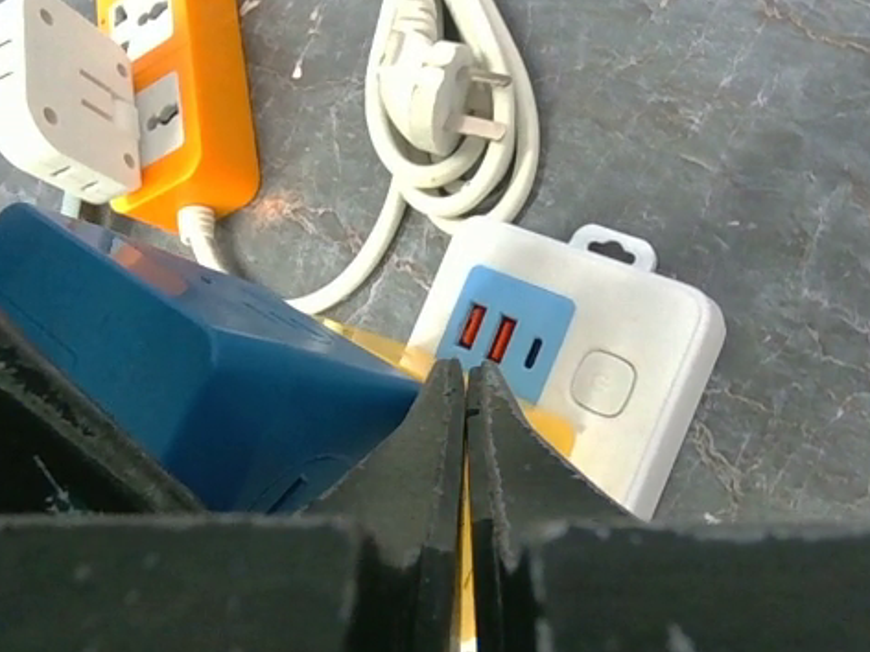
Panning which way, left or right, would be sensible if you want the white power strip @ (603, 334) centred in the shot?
right
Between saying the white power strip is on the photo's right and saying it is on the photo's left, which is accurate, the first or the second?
the first
